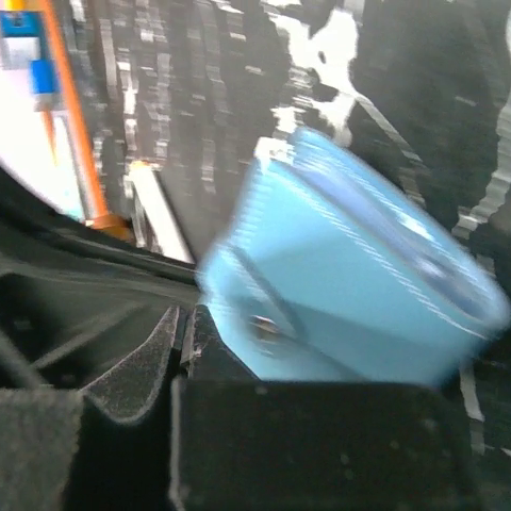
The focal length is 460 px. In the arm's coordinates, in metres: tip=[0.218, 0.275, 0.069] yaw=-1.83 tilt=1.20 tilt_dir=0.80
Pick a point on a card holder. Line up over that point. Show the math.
Card holder: pixel (349, 297)
Where the gripper would land: (323, 284)
Error right in the image ~ 0.035 m
Error up in the image ~ 0.016 m (measured parallel to the ground, though from here the point appears below the landing spot)
Image right, in the arm's axes = (cos(yaw), sin(yaw)) = (cos(-1.83), sin(-1.83)) = (-0.256, -0.967)
Image up, in the arm's axes = (-sin(yaw), cos(yaw)) = (0.967, -0.256)
Move = error right * image right + error up * image up = 0.035 * (-0.256, -0.967) + 0.016 * (0.967, -0.256) = (0.007, -0.038) m
Goal = tip + move = (0.218, 0.275) + (0.007, -0.038) = (0.225, 0.237) m
Distance to move = sqrt(0.007**2 + (-0.038)**2) = 0.039 m
Lined up to begin with (within 0.02 m)? 0.039 >= 0.02, so no
